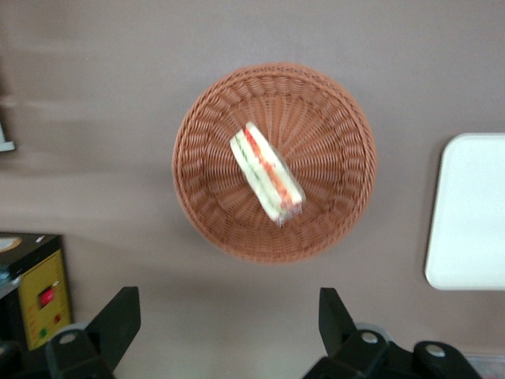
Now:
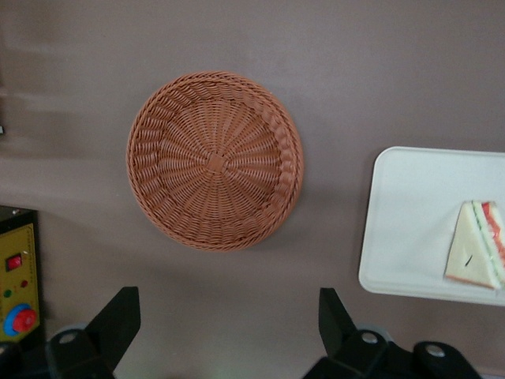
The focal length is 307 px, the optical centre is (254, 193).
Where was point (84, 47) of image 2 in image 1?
[107, 43]
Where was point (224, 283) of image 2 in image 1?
[281, 295]
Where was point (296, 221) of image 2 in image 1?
[358, 222]
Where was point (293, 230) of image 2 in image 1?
[356, 231]
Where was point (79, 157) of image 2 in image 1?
[108, 171]
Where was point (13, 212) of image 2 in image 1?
[38, 240]
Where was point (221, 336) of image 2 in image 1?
[278, 350]
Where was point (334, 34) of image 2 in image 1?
[399, 14]
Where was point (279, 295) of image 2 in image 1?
hidden
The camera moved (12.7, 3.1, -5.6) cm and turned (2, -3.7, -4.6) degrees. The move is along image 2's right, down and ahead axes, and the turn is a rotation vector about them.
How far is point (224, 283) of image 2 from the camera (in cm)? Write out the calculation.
Match in image 1: (281, 295)
Lens distortion: small
Corrected for the turn = (281, 295) rotated by (-2, 3.7, 4.6) degrees = (293, 310)
Disparity in x = 293 - 224 = 69 px
Pixels from centre = 293 - 254 = 39 px
Depth = (focal length × move right - pixels from centre × move ahead) / disparity = (307 × 12.7 - 39 × (-5.6)) / 69 = (3898.9 - (-218.4)) / 69 = 4117.3 / 69 = 59.7 cm
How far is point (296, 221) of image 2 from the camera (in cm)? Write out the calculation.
Match in image 1: (358, 222)
Lens distortion: small
Corrected for the turn = (358, 222) rotated by (-2, 3.7, 4.6) degrees = (378, 243)
Disparity in x = 378 - 296 = 82 px
Pixels from centre = 378 - 254 = 124 px
Depth = (focal length × move right - pixels from centre × move ahead) / disparity = (307 × 12.7 - 124 × (-5.6)) / 82 = (3898.9 - (-694.4)) / 82 = 4593.3 / 82 = 56.0 cm
